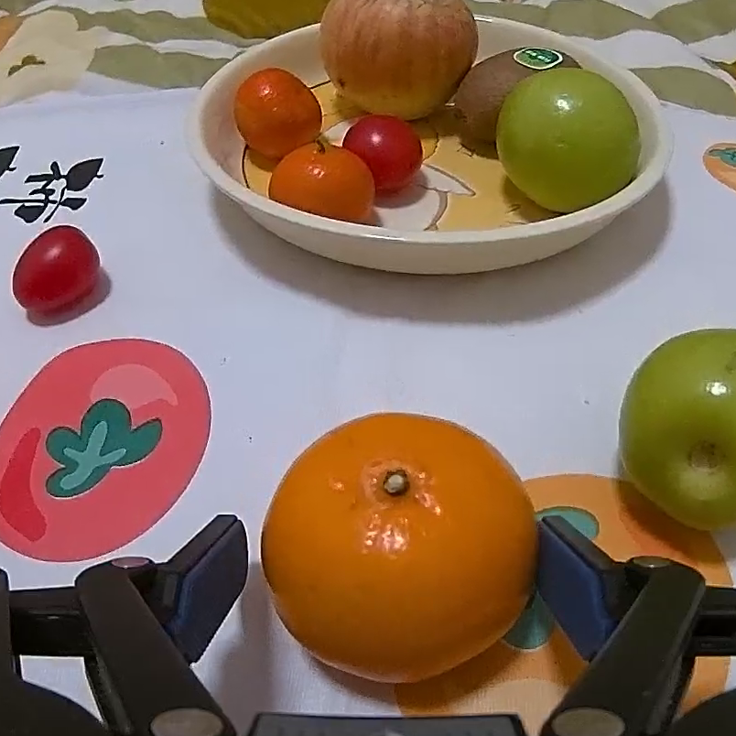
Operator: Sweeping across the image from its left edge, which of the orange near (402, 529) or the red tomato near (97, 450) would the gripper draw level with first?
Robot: the red tomato
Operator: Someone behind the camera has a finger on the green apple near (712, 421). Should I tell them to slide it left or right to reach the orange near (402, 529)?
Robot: left
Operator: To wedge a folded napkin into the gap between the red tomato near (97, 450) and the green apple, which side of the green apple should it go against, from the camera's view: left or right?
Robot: left
